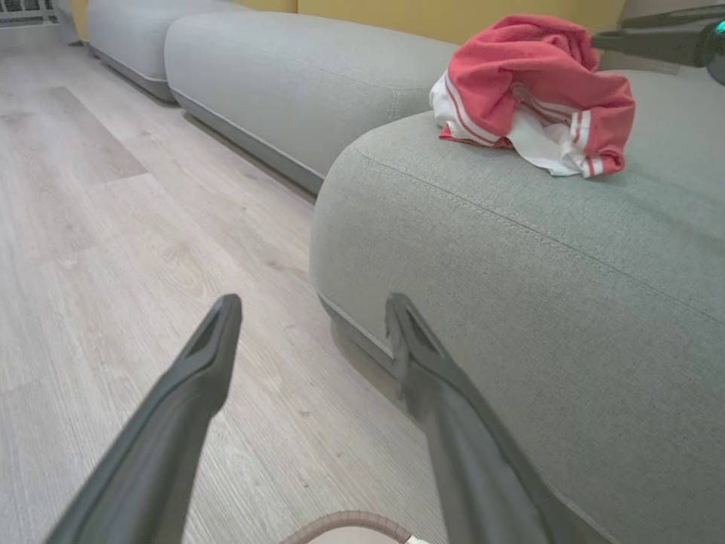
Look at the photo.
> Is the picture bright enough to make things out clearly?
Yes, the scene is evenly and brightly lit, so things are easy to make out.
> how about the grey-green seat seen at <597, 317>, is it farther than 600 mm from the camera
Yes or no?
No.
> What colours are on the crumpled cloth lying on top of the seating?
The crumpled cloth is red, or coral red, and white.
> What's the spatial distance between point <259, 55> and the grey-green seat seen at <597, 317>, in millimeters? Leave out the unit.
978
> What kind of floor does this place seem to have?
The floor has a pale, wood-look plank surface.
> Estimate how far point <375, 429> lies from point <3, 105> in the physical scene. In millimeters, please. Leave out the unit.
1998
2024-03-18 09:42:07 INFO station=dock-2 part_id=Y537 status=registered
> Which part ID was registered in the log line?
The registered part ID was Y537.
